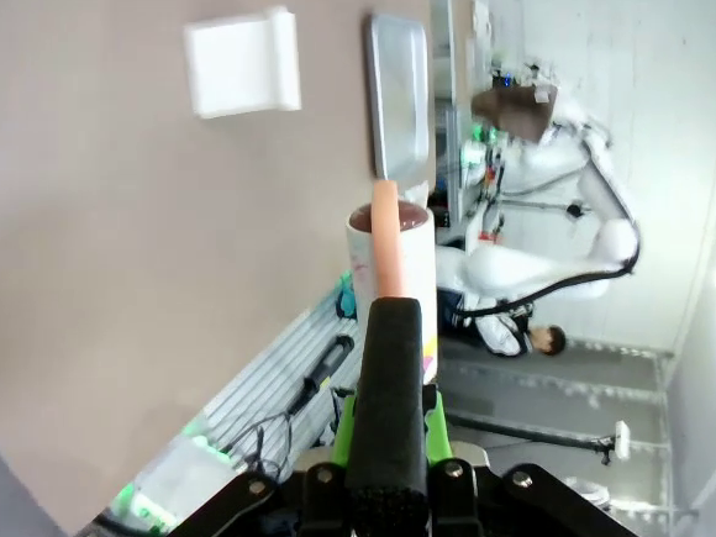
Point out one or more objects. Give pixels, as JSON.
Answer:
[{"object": "white bottle", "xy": [416, 267]}]

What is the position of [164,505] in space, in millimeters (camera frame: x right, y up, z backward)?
(-288, -352, -561)

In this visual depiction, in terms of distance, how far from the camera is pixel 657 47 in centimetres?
263.1

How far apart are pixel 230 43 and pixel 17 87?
230mm

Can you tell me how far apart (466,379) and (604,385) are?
1.294 m

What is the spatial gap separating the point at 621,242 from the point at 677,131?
283.5cm

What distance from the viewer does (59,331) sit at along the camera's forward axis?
33.5cm

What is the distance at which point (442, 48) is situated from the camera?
190.2cm

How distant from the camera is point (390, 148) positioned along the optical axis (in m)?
0.935

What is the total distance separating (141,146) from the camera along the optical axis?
393mm

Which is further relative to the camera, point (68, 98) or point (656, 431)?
point (656, 431)

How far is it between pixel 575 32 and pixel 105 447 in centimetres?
377.6

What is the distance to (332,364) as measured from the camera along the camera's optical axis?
108.6cm

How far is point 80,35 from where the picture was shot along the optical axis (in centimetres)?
30.1

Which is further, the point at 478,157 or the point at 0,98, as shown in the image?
the point at 478,157

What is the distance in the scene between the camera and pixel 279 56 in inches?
16.81

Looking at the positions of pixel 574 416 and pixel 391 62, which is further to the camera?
pixel 574 416

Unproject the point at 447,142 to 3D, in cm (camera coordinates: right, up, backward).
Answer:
(43.5, 61.2, -209.6)
